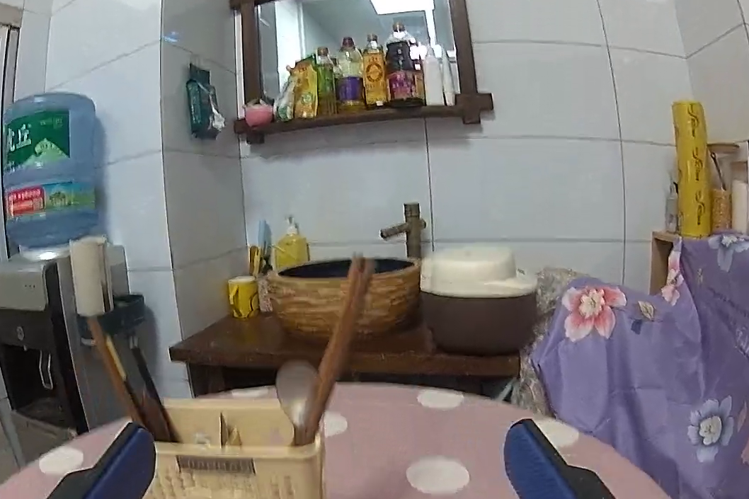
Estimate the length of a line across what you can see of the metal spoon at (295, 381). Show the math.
Actual size ≈ 4.0 cm
Edges: (285, 413), (303, 361)
Size in pixels = sqrt((303 - 285)^2 + (413 - 361)^2) = 55 px
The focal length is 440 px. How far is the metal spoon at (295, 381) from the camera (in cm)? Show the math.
Depth = focal length * actual size / size in pixels = 440 * 4.0 / 55 = 32.0 cm
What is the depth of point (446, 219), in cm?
122.0
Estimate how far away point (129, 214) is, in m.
1.041
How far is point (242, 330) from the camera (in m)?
1.119
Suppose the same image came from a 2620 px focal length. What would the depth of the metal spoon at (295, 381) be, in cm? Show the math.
Depth = focal length * actual size / size in pixels = 2620 * 4.0 / 55 = 190.5 cm
